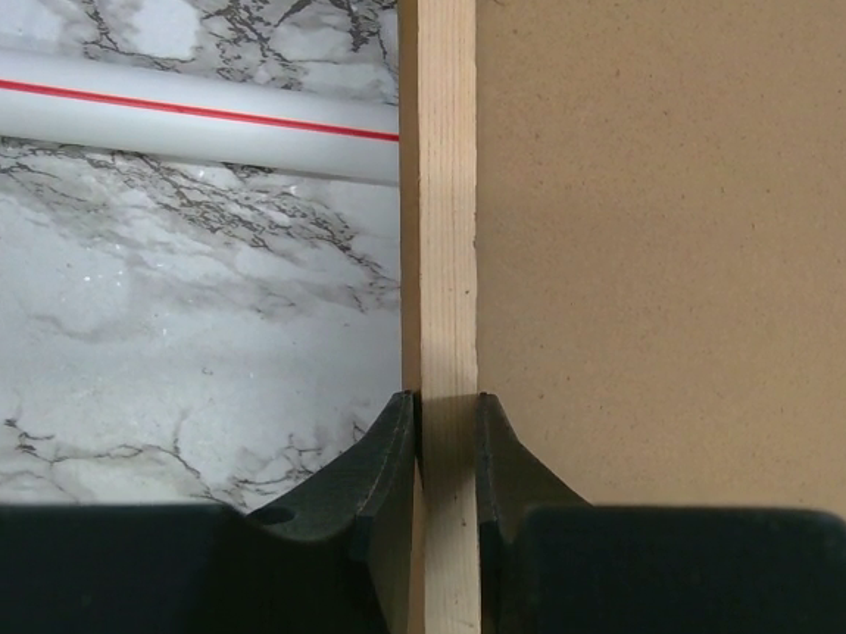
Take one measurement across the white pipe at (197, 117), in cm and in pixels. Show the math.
Real size ~ 2.4 cm
Edge pixels: (192, 158), (202, 79)
Size in the image = sqrt((202 - 192)**2 + (158 - 79)**2) = 80 px
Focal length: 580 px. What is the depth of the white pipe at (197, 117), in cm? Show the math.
Distance = focal length * real size / size in the image = 580 * 2.4 / 80 = 17.4 cm
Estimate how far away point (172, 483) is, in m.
0.215
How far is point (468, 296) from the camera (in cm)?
13.2
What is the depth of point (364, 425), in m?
0.230
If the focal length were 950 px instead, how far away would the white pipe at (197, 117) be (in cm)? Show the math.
Distance = focal length * real size / size in the image = 950 * 2.4 / 80 = 28.5 cm
